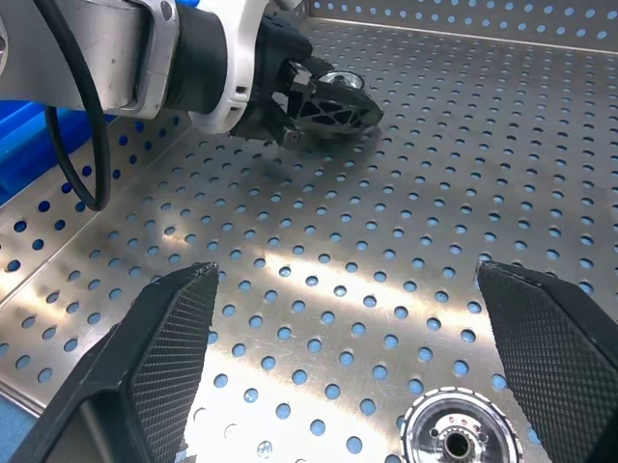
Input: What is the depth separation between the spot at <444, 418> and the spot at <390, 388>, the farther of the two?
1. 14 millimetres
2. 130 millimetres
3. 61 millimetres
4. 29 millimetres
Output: 4
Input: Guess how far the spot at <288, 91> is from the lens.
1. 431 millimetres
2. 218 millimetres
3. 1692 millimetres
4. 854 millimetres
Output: 2
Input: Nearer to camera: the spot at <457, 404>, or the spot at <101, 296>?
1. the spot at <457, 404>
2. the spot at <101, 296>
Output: 1
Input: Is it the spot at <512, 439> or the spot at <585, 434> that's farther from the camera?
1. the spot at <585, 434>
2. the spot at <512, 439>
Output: 2
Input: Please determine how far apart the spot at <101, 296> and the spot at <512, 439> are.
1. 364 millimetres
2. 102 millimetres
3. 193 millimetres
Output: 3
